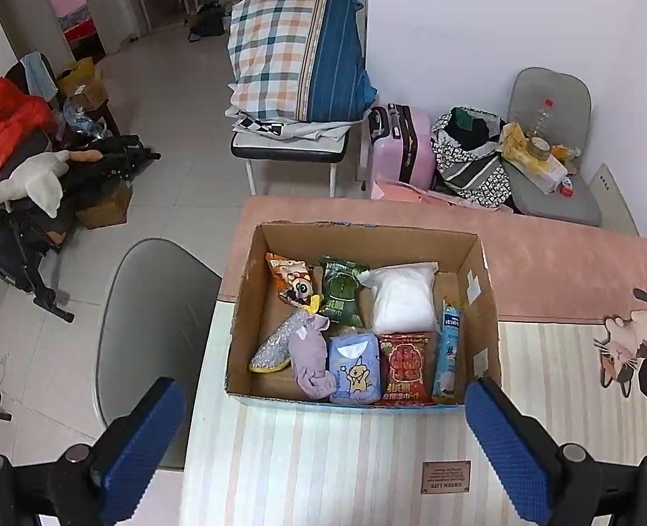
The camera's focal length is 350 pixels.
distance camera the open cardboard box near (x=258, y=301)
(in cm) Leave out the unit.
52.1
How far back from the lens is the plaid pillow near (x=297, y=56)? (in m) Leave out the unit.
1.071
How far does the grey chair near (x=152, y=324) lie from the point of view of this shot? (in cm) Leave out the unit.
48.8
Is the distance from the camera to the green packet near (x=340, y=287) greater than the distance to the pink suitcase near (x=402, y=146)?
no
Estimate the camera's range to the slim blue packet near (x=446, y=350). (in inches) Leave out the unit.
18.4
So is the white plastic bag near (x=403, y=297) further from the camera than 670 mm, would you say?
no
